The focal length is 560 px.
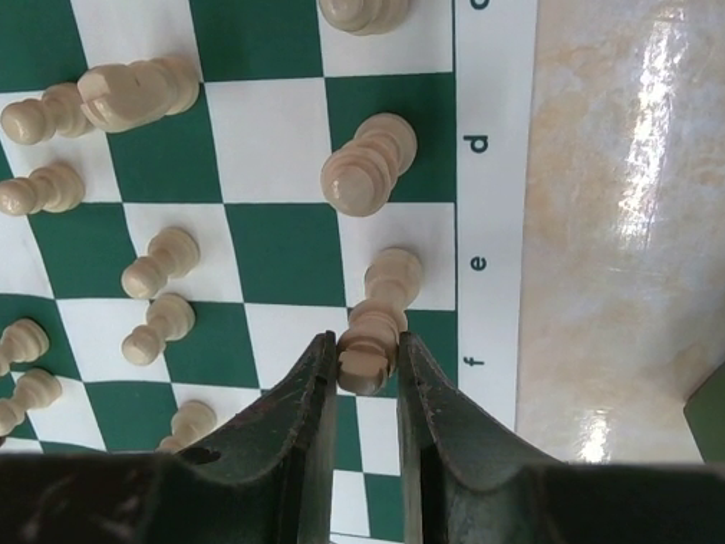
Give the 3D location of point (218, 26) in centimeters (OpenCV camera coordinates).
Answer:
(-4.0, -6.9, 15.9)

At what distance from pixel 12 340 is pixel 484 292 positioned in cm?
17.5

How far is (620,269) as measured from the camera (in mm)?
167

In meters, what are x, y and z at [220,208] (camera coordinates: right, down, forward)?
(-0.046, -0.021, 0.184)

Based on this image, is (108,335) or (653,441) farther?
(108,335)

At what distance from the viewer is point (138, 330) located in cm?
18.7

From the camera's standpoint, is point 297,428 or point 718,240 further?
point 718,240

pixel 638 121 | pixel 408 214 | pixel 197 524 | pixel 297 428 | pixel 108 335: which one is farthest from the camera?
pixel 108 335

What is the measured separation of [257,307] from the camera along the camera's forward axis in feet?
0.651

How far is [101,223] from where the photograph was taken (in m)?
0.196

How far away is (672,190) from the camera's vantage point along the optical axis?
154 millimetres

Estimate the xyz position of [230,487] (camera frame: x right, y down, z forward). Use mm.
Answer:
(-10, 16, 41)

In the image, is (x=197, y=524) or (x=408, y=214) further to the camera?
(x=408, y=214)

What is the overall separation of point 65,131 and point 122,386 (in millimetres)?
106

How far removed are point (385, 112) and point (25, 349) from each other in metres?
0.164

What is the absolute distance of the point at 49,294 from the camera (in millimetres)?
215

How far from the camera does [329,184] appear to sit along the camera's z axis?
4.88 inches

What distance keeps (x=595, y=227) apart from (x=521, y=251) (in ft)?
0.073

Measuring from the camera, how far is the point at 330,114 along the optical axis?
0.536 ft

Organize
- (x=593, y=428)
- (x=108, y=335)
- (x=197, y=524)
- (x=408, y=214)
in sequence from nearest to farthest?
(x=197, y=524) → (x=408, y=214) → (x=593, y=428) → (x=108, y=335)

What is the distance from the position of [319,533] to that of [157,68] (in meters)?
0.124

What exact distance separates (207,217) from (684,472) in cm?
17.2

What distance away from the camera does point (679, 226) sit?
158 millimetres
